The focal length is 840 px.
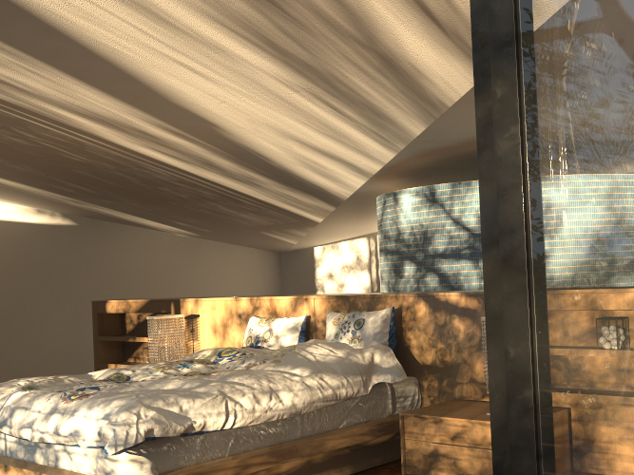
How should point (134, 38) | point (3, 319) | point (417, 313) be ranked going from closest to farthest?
point (134, 38) < point (417, 313) < point (3, 319)

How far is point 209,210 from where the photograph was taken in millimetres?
8852

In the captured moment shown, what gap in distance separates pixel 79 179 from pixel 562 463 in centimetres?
704

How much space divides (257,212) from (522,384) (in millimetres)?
7573

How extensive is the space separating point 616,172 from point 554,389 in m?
0.34

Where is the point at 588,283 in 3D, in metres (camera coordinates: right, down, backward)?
(0.39, 0.07, -1.18)

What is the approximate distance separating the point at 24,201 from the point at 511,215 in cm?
855

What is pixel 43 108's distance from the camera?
18.5 ft

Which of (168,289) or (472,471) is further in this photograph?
(168,289)

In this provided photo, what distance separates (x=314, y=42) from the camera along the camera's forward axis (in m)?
4.08

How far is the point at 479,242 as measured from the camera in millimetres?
5824

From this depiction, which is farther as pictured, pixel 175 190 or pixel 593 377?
pixel 175 190

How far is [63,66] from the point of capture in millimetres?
4780

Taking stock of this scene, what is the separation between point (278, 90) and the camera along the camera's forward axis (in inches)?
191

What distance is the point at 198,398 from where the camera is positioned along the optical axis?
405 centimetres

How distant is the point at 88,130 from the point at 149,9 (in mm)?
2354

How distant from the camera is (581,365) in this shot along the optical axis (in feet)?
3.90

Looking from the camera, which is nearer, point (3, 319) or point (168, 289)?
point (3, 319)

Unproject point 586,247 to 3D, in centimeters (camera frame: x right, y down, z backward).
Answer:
(39, 1, -118)

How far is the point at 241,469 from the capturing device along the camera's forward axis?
4.03 meters

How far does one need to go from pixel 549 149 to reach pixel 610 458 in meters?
0.46

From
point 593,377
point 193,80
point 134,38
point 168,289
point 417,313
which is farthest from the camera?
point 168,289

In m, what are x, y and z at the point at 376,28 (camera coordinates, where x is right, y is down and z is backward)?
(0.28, -0.95, -3.85)
